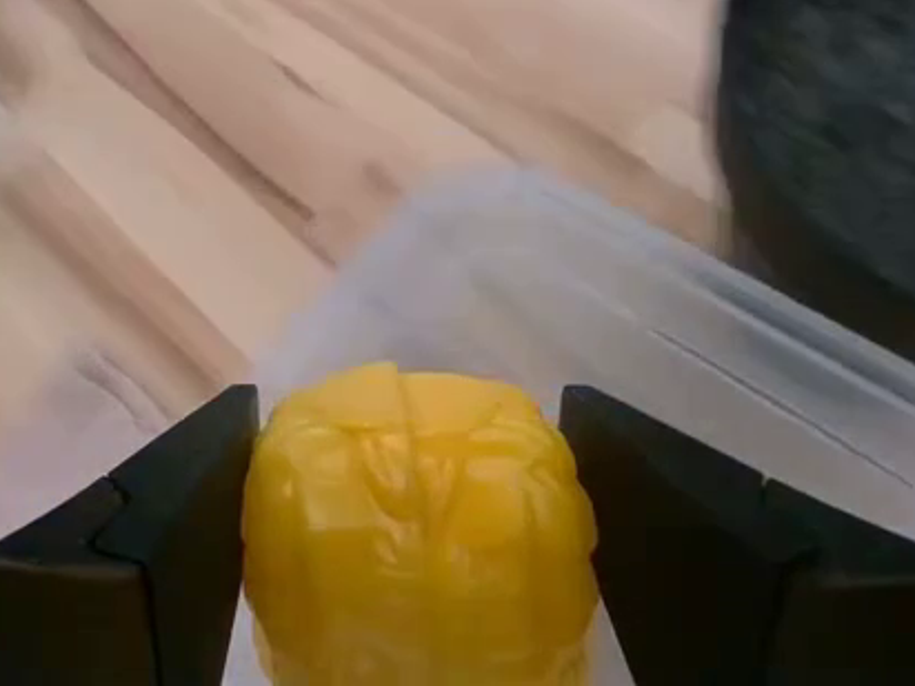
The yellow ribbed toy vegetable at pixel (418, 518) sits 3 cm from the gripper's fingertips.
